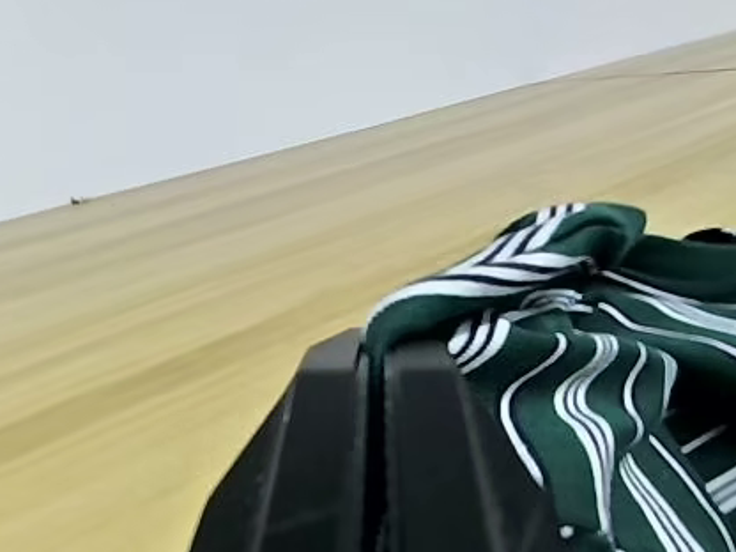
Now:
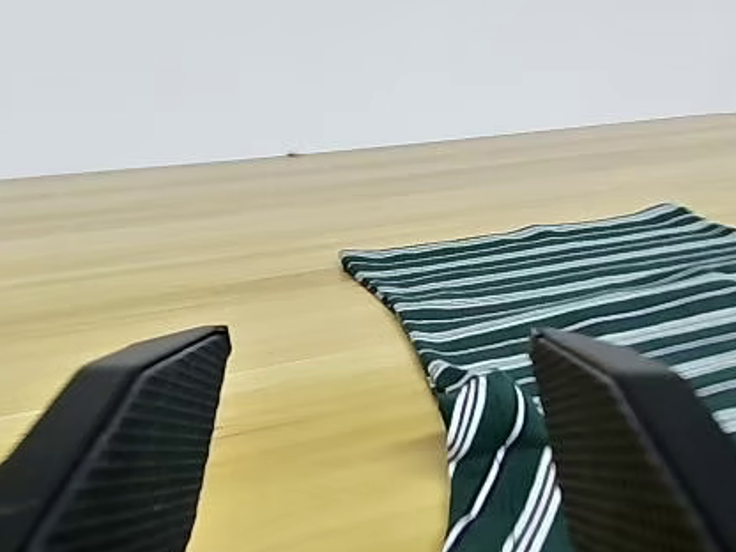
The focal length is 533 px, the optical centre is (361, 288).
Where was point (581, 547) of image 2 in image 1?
on the gripper
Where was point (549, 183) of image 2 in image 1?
[373, 200]
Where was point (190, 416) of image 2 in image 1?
on the gripper
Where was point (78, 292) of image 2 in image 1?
out of view
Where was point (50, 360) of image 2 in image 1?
out of view
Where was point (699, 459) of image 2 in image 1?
on the gripper
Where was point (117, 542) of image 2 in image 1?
on the gripper
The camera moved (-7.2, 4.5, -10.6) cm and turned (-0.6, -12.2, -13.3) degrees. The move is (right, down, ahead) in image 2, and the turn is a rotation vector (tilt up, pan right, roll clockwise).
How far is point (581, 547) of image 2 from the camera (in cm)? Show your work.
Same point in image 1: it moves with the camera, so can't triangulate
Depth: about 7.6 cm
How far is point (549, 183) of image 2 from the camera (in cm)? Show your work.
Same point in image 1: (373, 200)
Lens distortion: small
Corrected for the turn = (373, 200) rotated by (0.6, 12.2, 13.3) degrees = (510, 210)
Parallax in x = 510 - 549 = -39 px
Pixels from centre = 510 - 361 = 149 px
Depth = (focal length * move right - pixels from centre * move ahead) / parallax = (533 * (-7.2) - 149 * (-10.6)) / (-39) = (-3837.6 - (-1579.4)) / (-39) = -2258.2 / (-39) = 57.9 cm
